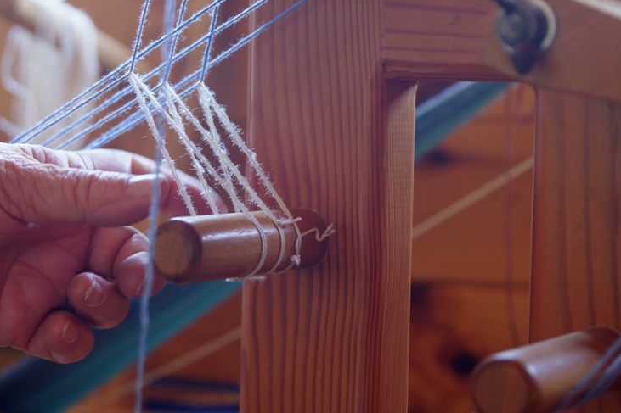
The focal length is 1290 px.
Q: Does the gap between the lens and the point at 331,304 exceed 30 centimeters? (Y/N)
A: Y
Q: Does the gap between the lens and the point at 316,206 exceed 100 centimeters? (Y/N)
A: N
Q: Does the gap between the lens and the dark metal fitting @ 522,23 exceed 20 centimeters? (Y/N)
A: Y
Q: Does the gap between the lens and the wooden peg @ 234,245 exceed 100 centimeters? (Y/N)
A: N
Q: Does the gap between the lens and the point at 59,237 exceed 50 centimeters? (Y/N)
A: Y
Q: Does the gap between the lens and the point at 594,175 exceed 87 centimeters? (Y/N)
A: N
